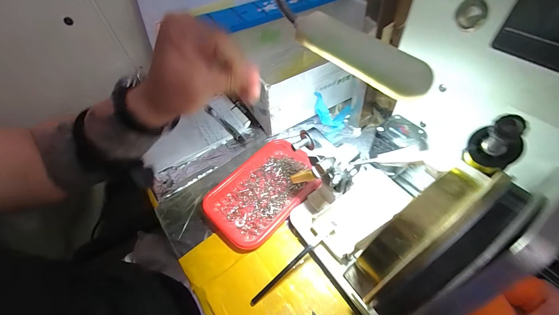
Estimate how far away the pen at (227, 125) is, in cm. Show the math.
Edge pixels: (206, 106), (245, 144)
True span across the line of sight ≈ 10.0 cm
Span in the image = sqrt((245 - 206)^2 + (144 - 106)^2) = 54 px
Focal length ≈ 250 px
Depth = focal length * true span / span in the image = 250 * 10.0 / 54 = 46.3 cm
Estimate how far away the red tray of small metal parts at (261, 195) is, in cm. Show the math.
Edge pixels: (218, 233), (306, 154)
True span across the line of sight ≈ 17.4 cm
Span in the image = sqrt((306 - 218)^2 + (233 - 154)^2) = 118 px
Depth = focal length * true span / span in the image = 250 * 17.4 / 118 = 36.9 cm
